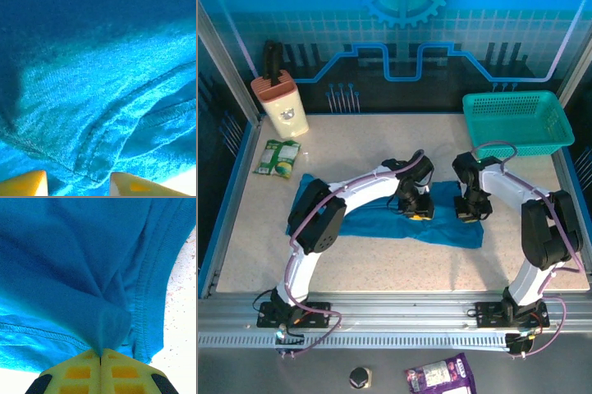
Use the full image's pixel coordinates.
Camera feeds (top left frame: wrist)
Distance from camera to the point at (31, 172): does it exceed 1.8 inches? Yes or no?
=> yes
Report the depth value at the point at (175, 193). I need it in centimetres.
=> approximately 7.6 centimetres
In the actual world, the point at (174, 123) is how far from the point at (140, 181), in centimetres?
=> approximately 6.8 centimetres
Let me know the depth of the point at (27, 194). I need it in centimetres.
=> approximately 7.3 centimetres
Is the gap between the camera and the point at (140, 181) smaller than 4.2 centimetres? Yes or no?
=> no
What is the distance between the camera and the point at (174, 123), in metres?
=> approximately 0.145 metres
